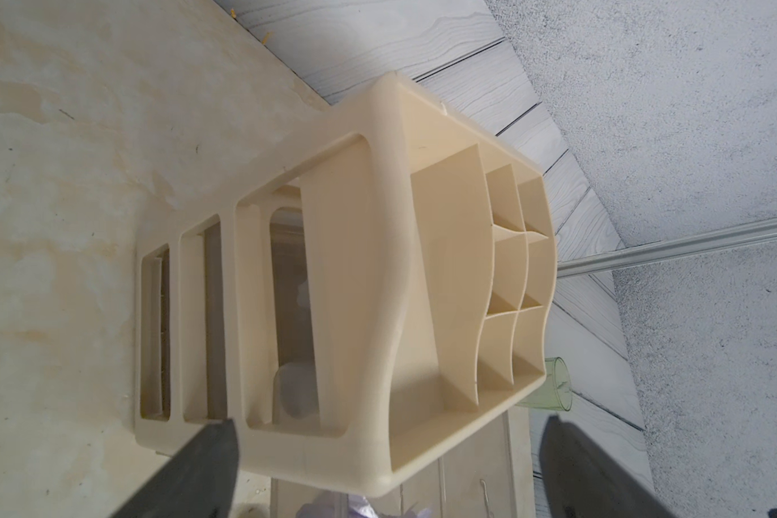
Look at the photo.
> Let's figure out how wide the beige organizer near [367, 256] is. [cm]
16.8 cm.
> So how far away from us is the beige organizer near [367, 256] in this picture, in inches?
6.3 in.
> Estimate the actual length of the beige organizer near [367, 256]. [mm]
353 mm.
